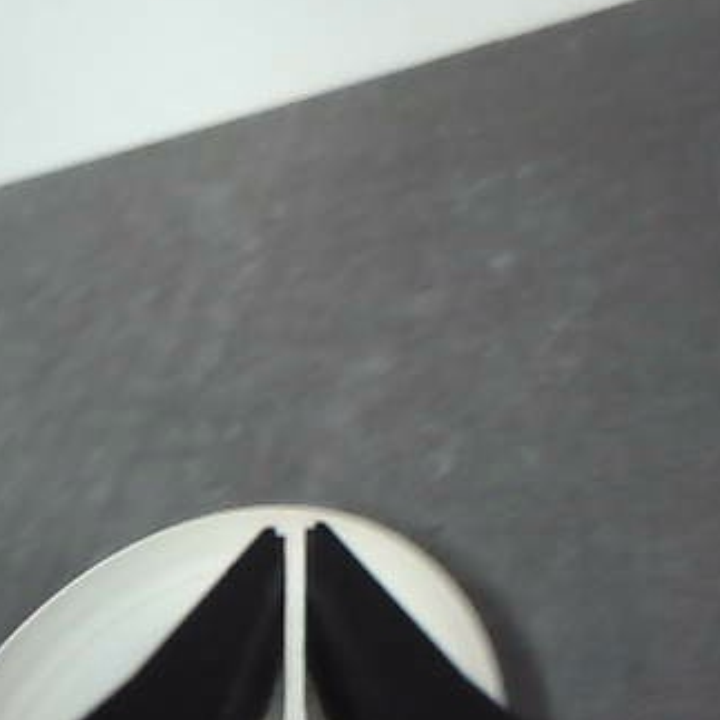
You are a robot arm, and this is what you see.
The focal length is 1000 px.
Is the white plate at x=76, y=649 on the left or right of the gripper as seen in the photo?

left

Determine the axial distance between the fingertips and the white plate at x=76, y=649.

Estimated 20.3cm.

